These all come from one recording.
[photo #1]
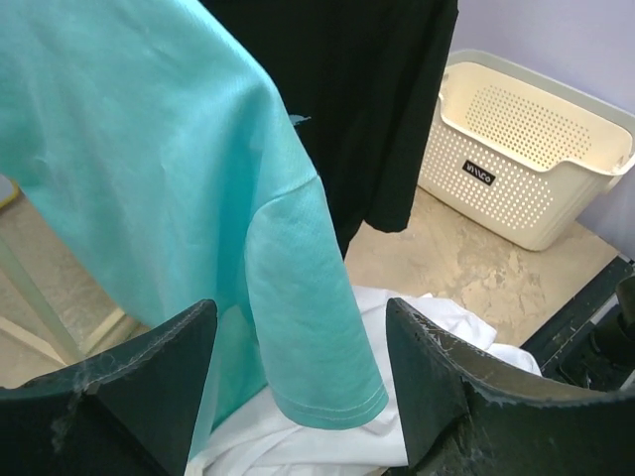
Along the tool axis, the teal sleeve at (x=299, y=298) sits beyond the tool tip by 17 mm.
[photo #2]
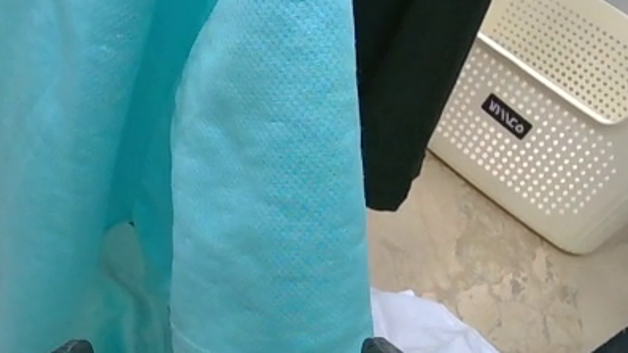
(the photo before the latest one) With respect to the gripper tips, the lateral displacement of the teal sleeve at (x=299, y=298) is 2 mm to the left.
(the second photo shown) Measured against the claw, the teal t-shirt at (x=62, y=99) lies left.
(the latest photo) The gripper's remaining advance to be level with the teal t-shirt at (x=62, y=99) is 79 mm.
